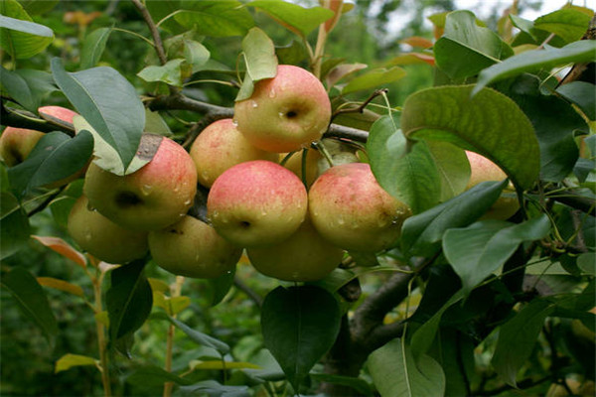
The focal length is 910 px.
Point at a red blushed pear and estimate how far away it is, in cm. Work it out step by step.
Position in the image: (146, 190)
Edge pixels: (90, 204), (196, 175)
Size in pixels = √((196 − 90)² + (204 − 175)²) = 110 px
True size ≈ 7.2 cm
Distance = focal length × true size / size in pixels = 910 × 7.2 / 110 = 59.6 cm
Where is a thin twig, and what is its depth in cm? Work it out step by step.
Position in the image: (361, 105)
Edge pixels: (331, 119), (387, 89)
Size in pixels = √((387 − 331)² + (119 − 89)²) = 64 px
True size ≈ 4.5 cm
Distance = focal length × true size / size in pixels = 910 × 4.5 / 64 = 64.0 cm
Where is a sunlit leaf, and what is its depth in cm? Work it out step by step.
Position in the image: (468, 46)
Edge pixels: (435, 43), (512, 51)
Size in pixels = √((512 − 435)² + (51 − 43)²) = 77 px
True size ≈ 5.1 cm
Distance = focal length × true size / size in pixels = 910 × 5.1 / 77 = 60.3 cm
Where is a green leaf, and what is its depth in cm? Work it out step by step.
Position in the image: (476, 127)
Edge pixels: (408, 97), (539, 154)
Size in pixels = √((539 − 408)² + (154 − 97)²) = 143 px
True size ≈ 8.2 cm
Distance = focal length × true size / size in pixels = 910 × 8.2 / 143 = 52.2 cm
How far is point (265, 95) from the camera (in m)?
0.608
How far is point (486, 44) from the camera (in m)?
0.612
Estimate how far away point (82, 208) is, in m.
0.659
